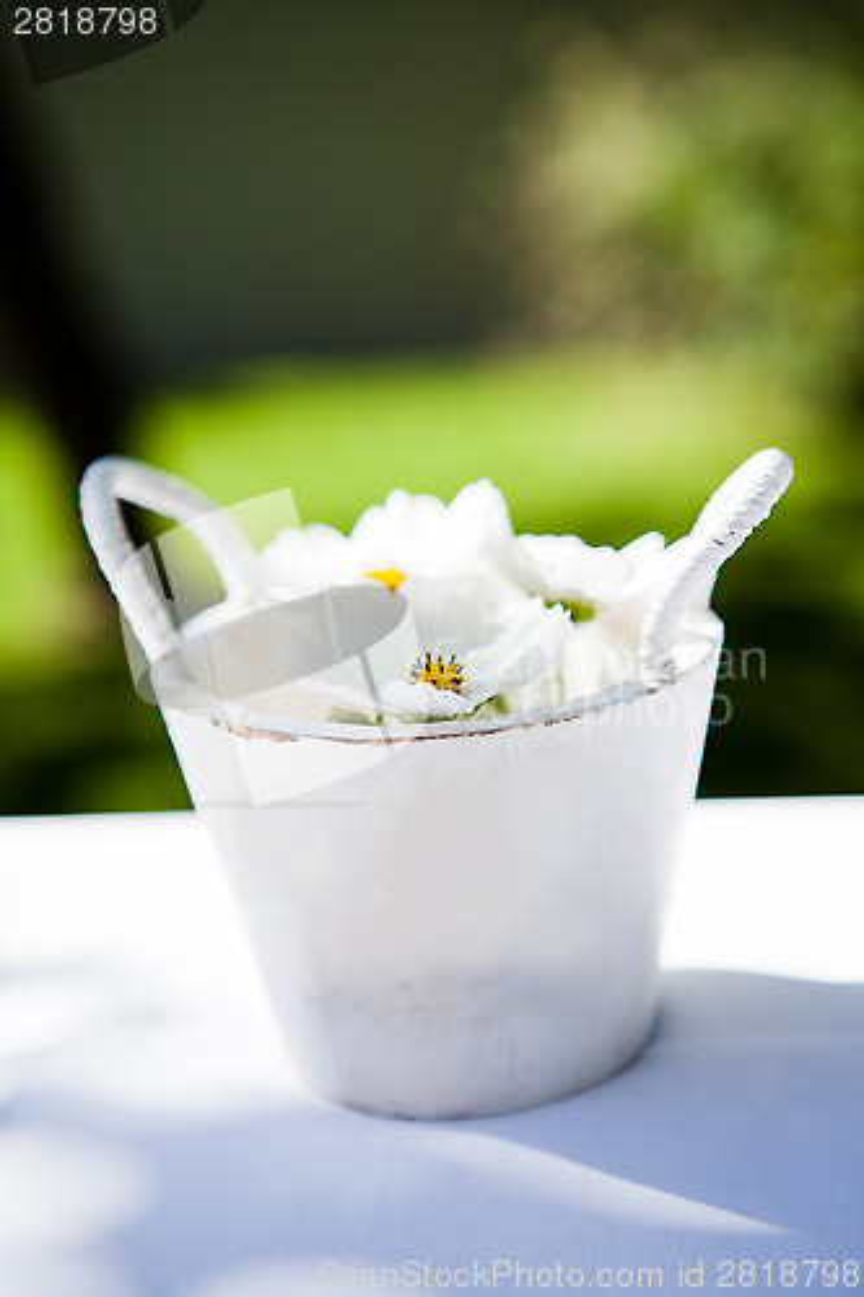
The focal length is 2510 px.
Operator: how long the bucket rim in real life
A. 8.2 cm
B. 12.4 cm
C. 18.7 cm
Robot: B
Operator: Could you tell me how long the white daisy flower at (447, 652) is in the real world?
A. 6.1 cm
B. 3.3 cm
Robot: A
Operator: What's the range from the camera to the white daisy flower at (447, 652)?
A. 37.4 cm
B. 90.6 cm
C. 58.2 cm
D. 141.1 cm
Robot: C
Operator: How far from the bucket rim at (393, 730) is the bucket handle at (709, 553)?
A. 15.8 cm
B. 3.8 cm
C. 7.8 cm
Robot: C
